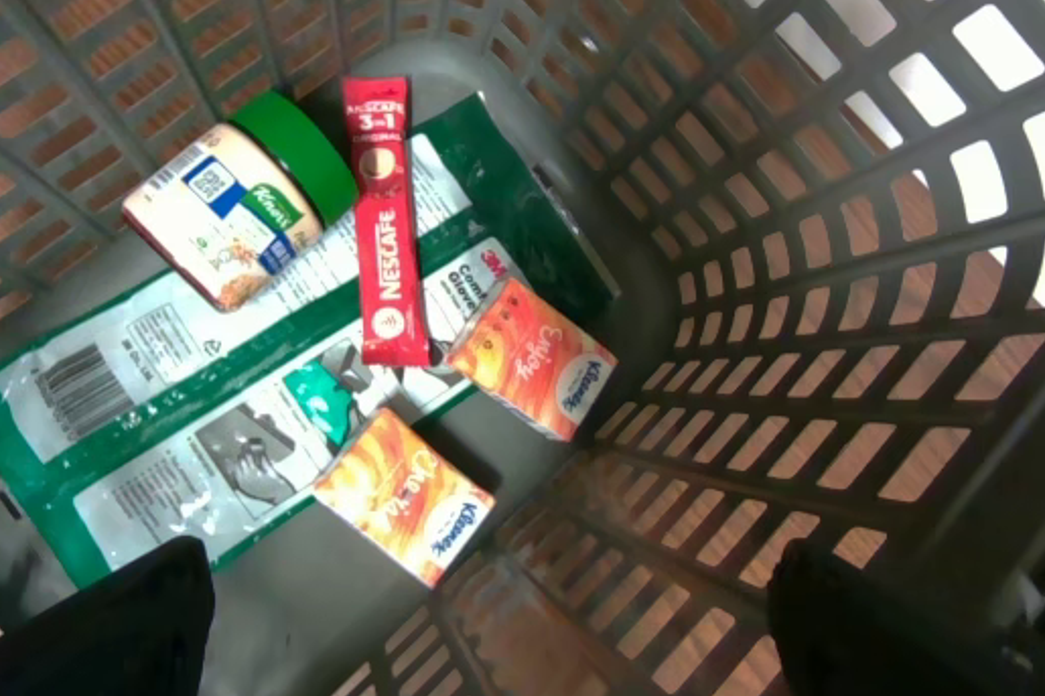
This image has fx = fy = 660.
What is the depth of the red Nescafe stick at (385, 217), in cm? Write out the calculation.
True span ≈ 15.7 cm
Opposite edges: (375, 78), (397, 367)
Span in pixels = sqrt((397 - 375)^2 + (367 - 78)^2) = 290 px
Depth = focal length * true span / span in pixels = 660 * 15.7 / 290 = 35.7 cm
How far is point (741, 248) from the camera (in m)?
0.320
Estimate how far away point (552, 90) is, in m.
0.349
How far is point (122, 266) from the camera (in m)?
0.319
